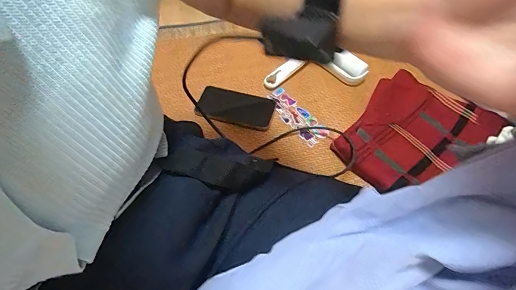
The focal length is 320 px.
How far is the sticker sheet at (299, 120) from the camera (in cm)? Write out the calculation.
Edge pixels: (271, 91), (322, 139)
True size across the view ≈ 14.3 cm
Size in pixels = √((322 − 271)² + (139 − 91)²) = 70 px
Distance = focal length × true size / size in pixels = 320 × 14.3 / 70 = 65.4 cm
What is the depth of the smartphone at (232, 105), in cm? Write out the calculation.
Edge pixels: (198, 100), (272, 116)
True size across the view ≈ 15.8 cm
Size in pixels = √((272 − 198)² + (116 − 100)²) = 76 px
Distance = focal length × true size / size in pixels = 320 × 15.8 / 76 = 66.5 cm
